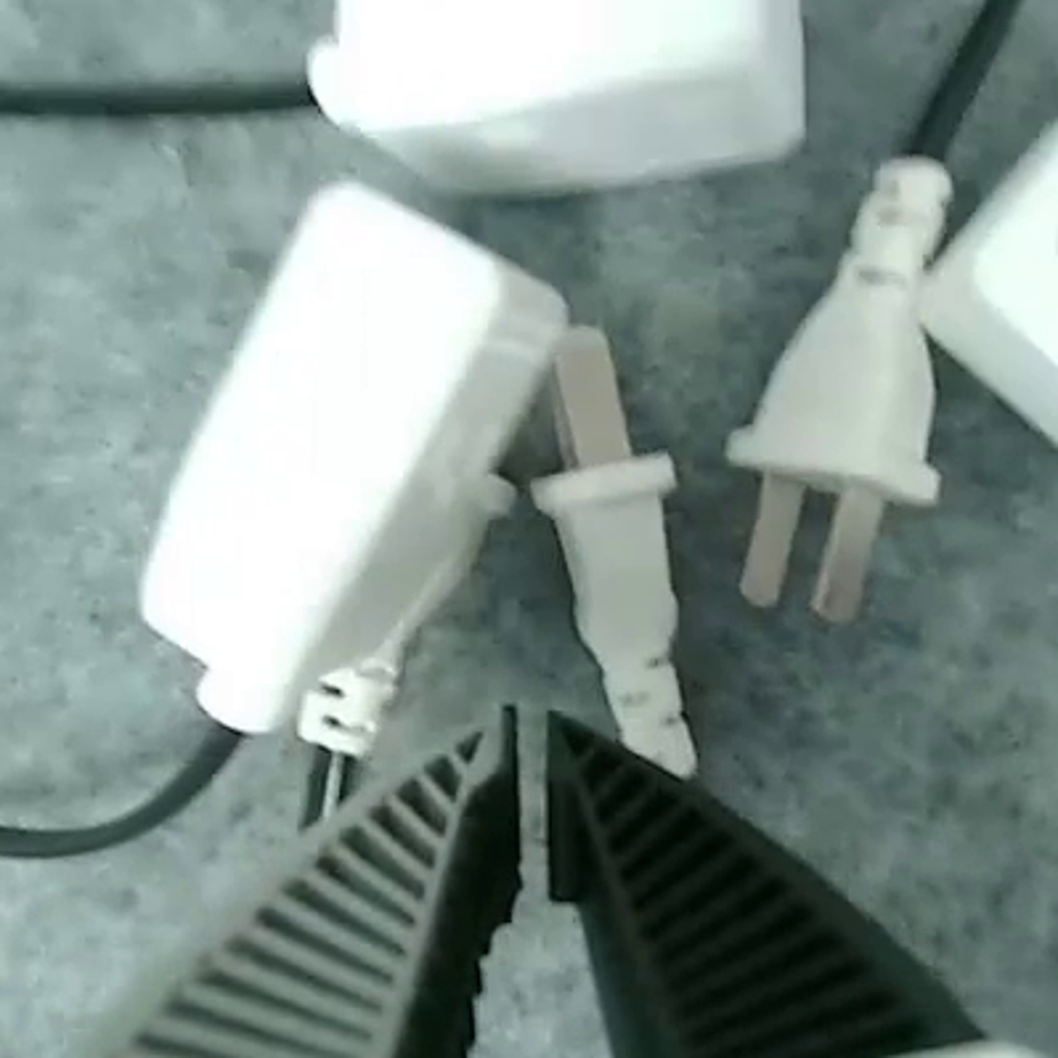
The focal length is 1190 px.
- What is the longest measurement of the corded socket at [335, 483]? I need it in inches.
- Approx. 2.3 in.
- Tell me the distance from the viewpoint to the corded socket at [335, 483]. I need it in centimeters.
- Approx. 11.6 cm.
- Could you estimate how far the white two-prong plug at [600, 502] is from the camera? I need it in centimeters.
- Approx. 13.2 cm.
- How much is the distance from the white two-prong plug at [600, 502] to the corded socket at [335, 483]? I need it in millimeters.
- Approx. 30 mm.
